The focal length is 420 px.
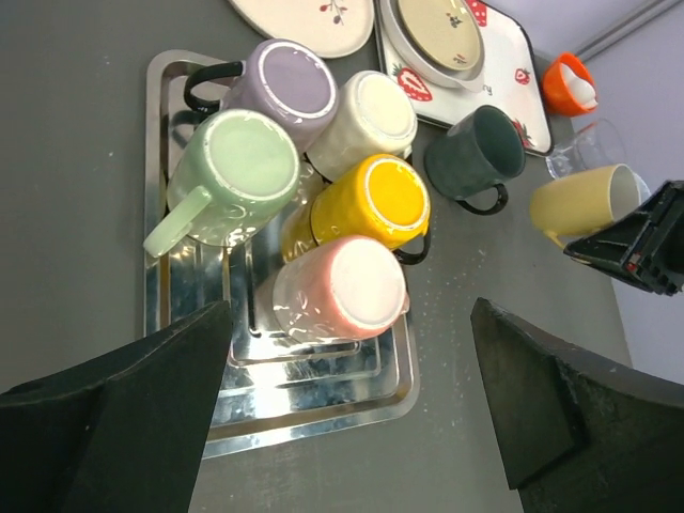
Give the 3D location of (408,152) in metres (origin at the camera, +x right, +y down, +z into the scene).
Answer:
(0.060, -0.102, 0.406)

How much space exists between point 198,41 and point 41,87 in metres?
0.146

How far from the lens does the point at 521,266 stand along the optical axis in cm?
58.5

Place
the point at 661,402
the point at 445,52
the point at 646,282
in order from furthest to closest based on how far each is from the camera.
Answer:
1. the point at 445,52
2. the point at 646,282
3. the point at 661,402

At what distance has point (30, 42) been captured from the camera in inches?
12.69

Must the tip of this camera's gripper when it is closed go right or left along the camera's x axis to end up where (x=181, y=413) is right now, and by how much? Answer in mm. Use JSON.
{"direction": "left", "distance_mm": 44}

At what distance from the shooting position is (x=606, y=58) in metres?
0.795

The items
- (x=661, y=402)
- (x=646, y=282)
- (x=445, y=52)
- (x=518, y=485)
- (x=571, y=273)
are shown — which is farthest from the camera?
(x=571, y=273)

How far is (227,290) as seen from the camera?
35.6 centimetres

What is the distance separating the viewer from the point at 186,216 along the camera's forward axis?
28.8cm

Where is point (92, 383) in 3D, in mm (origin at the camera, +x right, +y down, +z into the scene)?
(-48, 24, 78)

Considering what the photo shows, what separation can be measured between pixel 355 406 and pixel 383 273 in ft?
0.462

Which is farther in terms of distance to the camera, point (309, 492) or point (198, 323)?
point (309, 492)

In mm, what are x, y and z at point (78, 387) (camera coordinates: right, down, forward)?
(-49, 24, 75)

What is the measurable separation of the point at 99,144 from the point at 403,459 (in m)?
0.391

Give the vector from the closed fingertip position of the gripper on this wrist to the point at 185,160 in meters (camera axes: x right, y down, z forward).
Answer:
(-0.115, -0.087, 0.145)

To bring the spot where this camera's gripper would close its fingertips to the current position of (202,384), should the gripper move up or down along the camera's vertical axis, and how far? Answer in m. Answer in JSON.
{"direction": "down", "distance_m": 0.018}

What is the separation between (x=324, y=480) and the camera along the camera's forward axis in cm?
36.1

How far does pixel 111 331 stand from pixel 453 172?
38.6cm

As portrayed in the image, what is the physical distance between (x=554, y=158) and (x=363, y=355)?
49.7 centimetres

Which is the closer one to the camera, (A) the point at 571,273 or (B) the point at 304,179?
(B) the point at 304,179

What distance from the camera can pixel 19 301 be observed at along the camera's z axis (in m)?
0.279

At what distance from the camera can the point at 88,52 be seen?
34.3 cm

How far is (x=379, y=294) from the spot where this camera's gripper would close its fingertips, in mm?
181

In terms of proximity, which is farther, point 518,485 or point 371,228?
point 371,228

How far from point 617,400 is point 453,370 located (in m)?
0.424

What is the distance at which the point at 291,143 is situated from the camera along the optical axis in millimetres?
319
